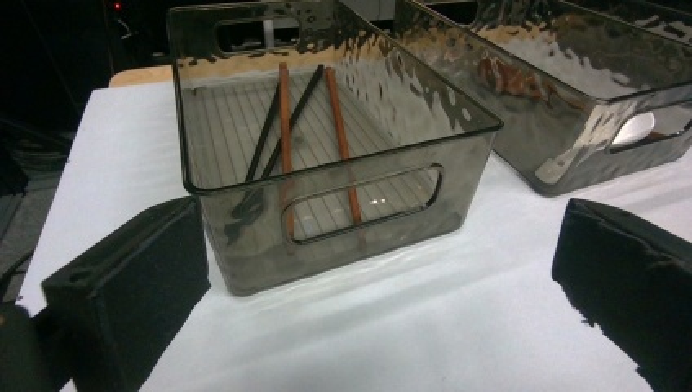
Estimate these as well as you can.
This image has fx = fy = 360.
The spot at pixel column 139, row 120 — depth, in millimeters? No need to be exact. 320 millimeters
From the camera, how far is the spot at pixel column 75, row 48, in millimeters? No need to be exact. 1100 millimeters
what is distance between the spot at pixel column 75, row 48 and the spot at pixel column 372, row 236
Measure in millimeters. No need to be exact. 1339 millimeters
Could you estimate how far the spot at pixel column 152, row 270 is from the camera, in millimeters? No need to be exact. 63 millimeters
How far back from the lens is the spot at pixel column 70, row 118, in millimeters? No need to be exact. 1211 millimeters
